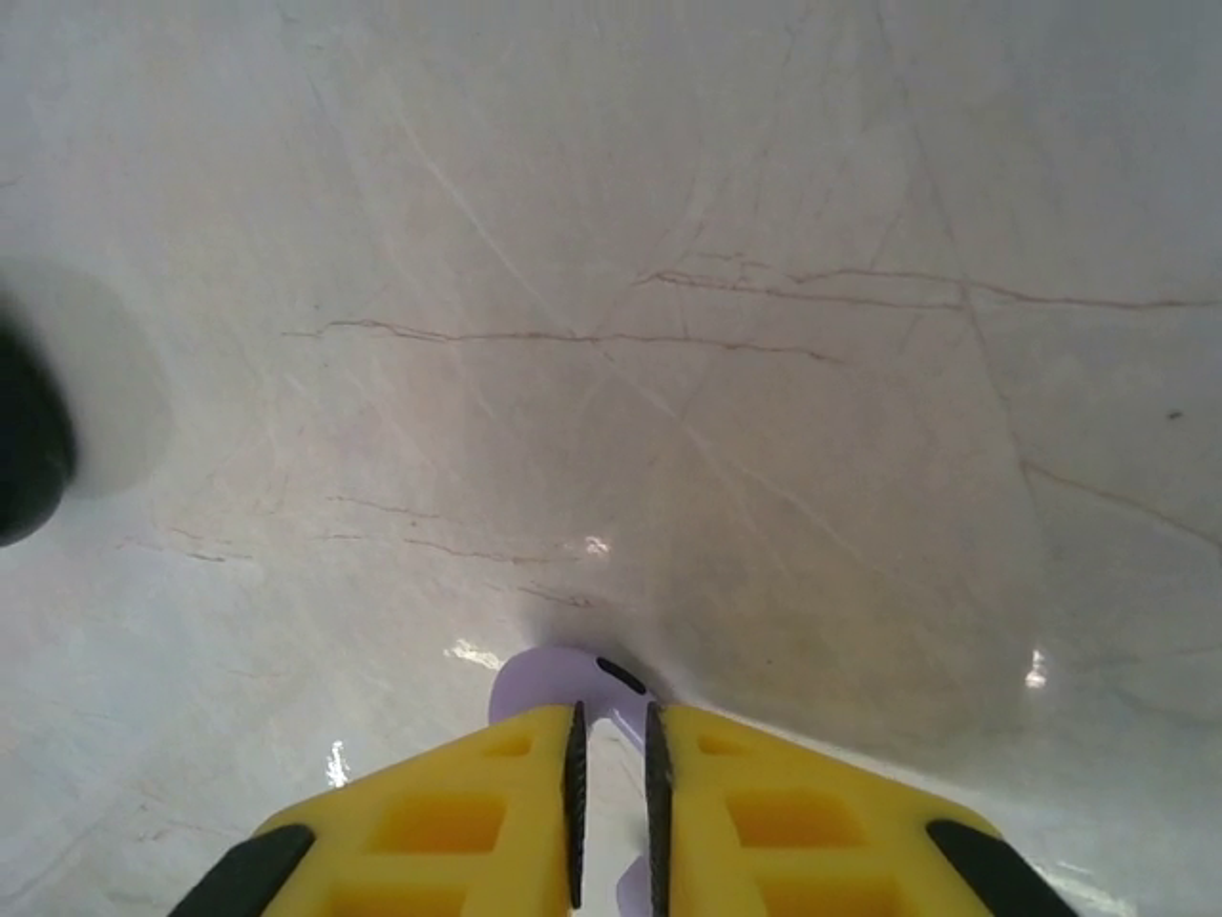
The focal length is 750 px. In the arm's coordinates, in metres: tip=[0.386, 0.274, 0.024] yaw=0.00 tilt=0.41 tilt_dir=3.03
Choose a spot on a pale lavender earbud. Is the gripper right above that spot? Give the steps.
Pale lavender earbud: pixel (548, 679)
Where the gripper would land: (639, 699)
Offset right in the image ≈ -0.013 m
Offset up in the image ≈ -0.001 m
Image right, in the arm's axes = (cos(yaw), sin(yaw)) = (cos(0.00), sin(0.00)) = (1.000, 0.000)
Image up, in the arm's axes = (-sin(yaw), cos(yaw)) = (0.000, 1.000)
Move = offset right × image right + offset up × image up = -0.013 × (1.000, 0.000) + (-0.001) × (0.000, 1.000) = (-0.013, -0.001) m
Target = tip + move = (0.386, 0.274) + (-0.013, -0.001) = (0.373, 0.273) m
Length of the move = √((-0.013)² + (-0.001)²) = 0.013 m
Lined up (within 0.02 m)? 0.013 < 0.02, so yes
